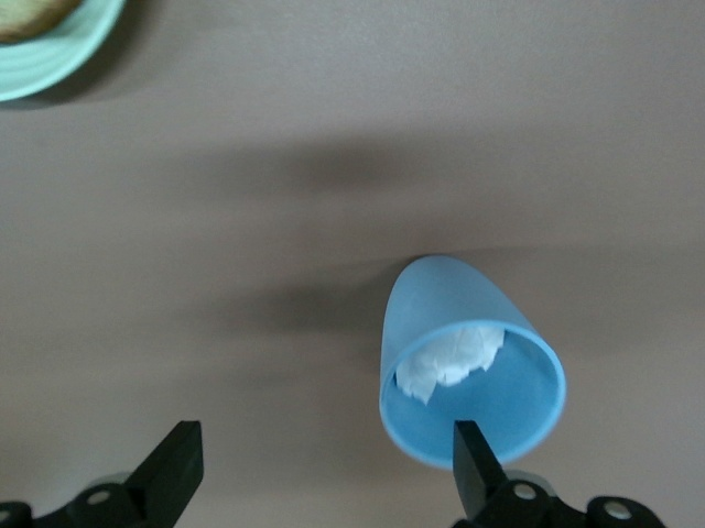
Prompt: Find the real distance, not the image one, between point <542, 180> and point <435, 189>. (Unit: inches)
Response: Approximately 2.5 in.

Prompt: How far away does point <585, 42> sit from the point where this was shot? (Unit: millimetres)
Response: Approximately 220 mm.

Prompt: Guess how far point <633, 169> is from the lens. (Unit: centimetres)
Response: Approximately 24.5 cm.

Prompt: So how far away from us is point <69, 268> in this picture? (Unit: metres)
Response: Approximately 0.269 m.

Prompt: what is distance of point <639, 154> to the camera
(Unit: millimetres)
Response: Approximately 242 mm.

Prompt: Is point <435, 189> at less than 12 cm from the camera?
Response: No.

